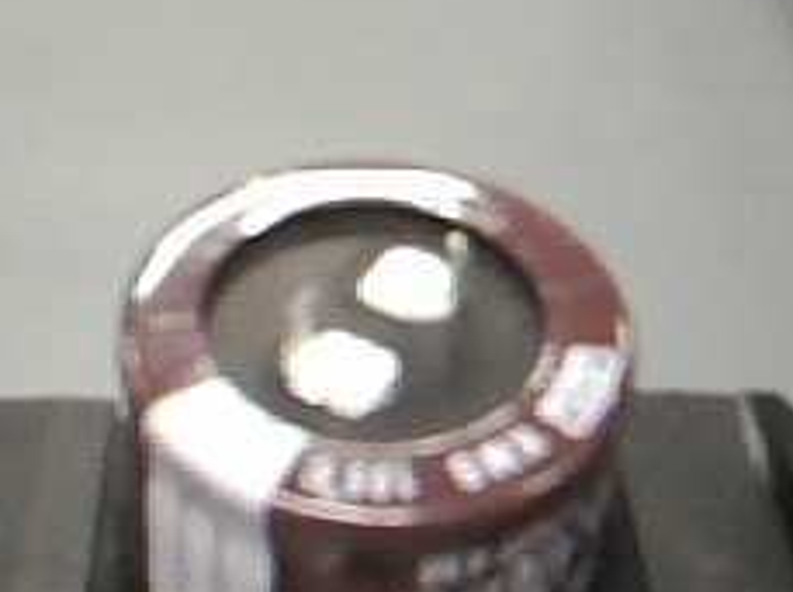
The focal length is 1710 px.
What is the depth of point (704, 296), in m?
1.672
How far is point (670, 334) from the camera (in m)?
1.630
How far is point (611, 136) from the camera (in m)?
1.859
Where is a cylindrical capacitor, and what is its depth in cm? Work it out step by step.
Position in the image: (375, 354)
Opposite edges: (147, 545), (593, 545)
Size in the image = 593 − 147 = 446 px
Real size ≈ 2.9 cm
Depth = focal length × real size / size in the image = 1710 × 2.9 / 446 = 11.1 cm
